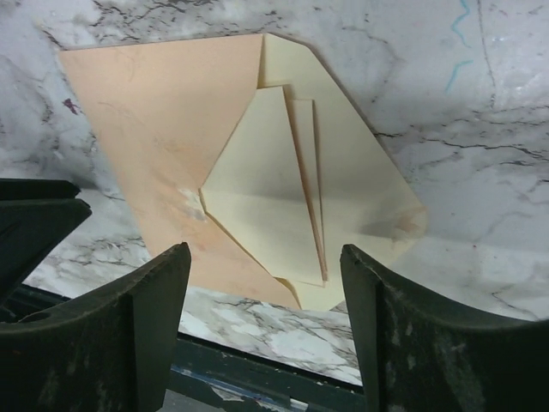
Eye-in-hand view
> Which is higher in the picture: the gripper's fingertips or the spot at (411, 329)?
The gripper's fingertips.
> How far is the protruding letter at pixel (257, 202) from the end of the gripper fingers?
Approximately 3.5 cm.
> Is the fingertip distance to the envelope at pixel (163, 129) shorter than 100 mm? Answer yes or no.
yes
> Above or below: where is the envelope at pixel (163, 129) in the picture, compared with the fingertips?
Above.
